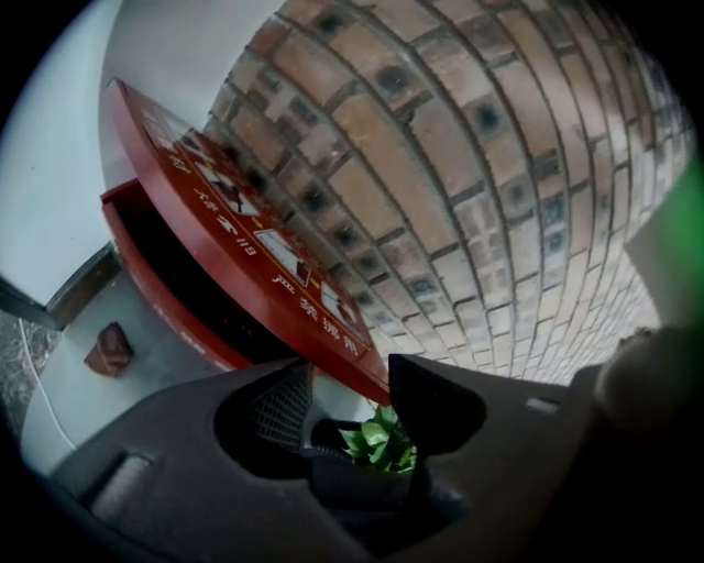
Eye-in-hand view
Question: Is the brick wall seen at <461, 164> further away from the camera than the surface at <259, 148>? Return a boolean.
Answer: false

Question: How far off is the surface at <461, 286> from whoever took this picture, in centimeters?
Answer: 26.4

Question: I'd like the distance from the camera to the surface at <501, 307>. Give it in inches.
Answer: 10.6

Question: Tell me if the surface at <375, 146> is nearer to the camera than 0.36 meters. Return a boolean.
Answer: true

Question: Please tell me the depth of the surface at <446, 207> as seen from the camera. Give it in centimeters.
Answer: 19.1

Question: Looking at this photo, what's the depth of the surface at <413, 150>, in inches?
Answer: 6.2

